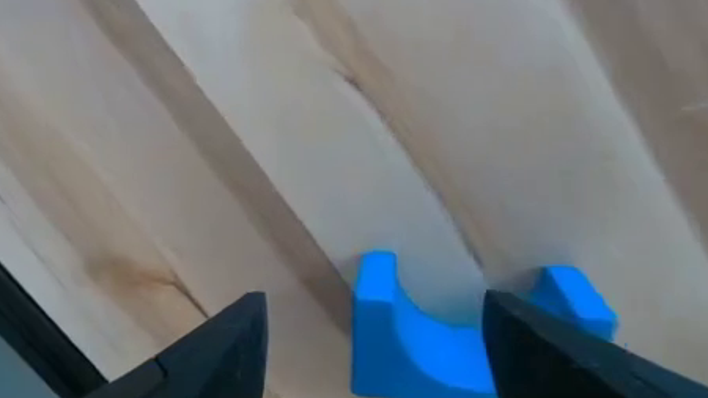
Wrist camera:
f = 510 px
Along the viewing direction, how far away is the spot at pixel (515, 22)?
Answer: 129 mm
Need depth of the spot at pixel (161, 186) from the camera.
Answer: 150 mm
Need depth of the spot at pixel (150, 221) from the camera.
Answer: 154 mm
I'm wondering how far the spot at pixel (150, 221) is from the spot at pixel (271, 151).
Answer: 45 mm
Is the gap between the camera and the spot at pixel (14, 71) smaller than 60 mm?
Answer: nope
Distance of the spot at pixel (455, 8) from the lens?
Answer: 129 mm
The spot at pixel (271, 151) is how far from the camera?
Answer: 144 mm
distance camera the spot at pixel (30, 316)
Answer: 168 mm
